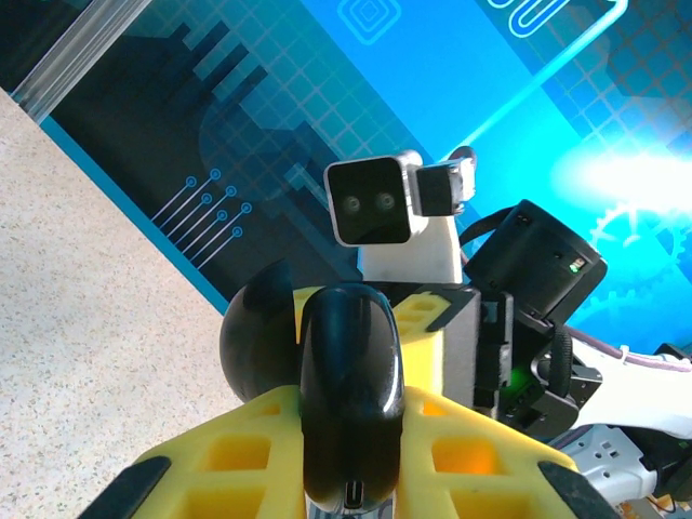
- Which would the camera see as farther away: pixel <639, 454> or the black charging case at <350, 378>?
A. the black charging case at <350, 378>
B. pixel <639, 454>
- B.
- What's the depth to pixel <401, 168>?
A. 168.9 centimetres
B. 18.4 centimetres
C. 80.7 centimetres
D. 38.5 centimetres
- B.
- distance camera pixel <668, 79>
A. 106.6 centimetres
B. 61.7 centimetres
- B.
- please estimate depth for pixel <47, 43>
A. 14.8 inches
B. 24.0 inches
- B.
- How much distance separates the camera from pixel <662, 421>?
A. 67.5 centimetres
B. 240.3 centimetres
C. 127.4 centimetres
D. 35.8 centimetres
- D.
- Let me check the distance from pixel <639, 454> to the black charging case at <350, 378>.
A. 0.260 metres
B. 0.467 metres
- B.
